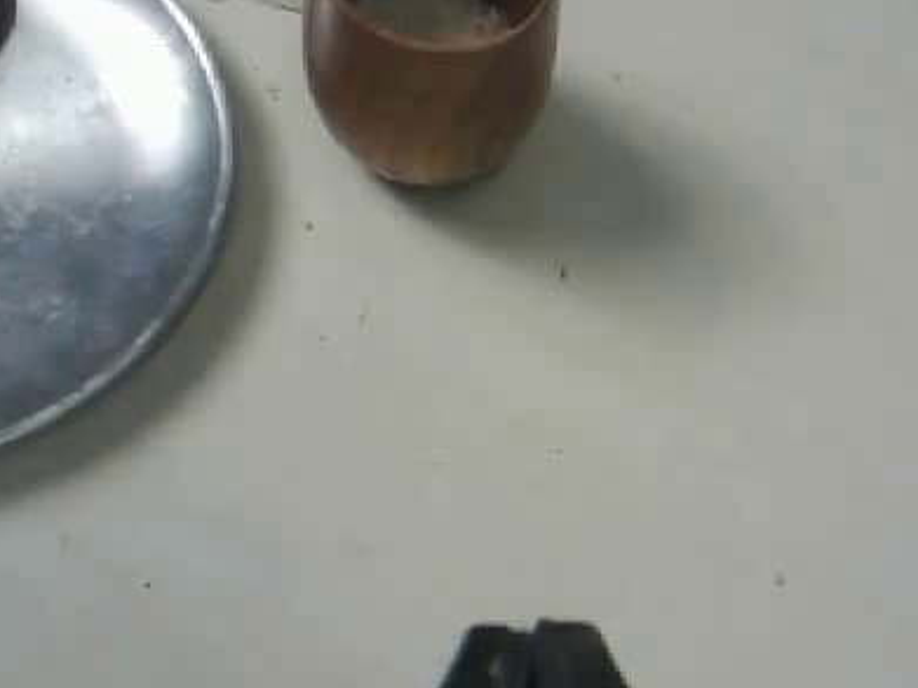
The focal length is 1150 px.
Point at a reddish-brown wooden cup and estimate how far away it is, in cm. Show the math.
Pixel: (433, 116)
Edge pixels: (306, 34), (555, 34)
Apparent span = 555 - 306 = 249 px
True span ≈ 6.9 cm
Distance = focal length × true span / apparent span = 1150 × 6.9 / 249 = 31.9 cm
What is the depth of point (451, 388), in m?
0.35
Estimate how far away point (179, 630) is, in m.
0.31
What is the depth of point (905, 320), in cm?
38.4
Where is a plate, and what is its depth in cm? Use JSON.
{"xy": [78, 139], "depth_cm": 35.6}
